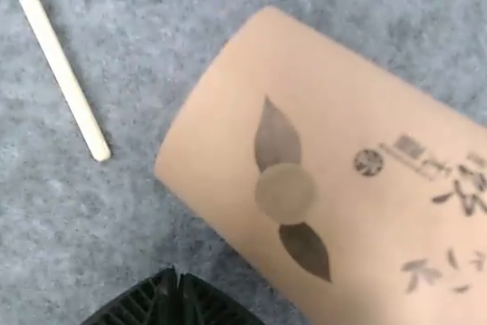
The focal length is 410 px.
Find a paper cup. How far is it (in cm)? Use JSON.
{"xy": [336, 207], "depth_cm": 8.4}
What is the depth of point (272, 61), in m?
0.086
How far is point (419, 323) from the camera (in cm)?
8.3
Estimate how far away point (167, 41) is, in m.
0.139
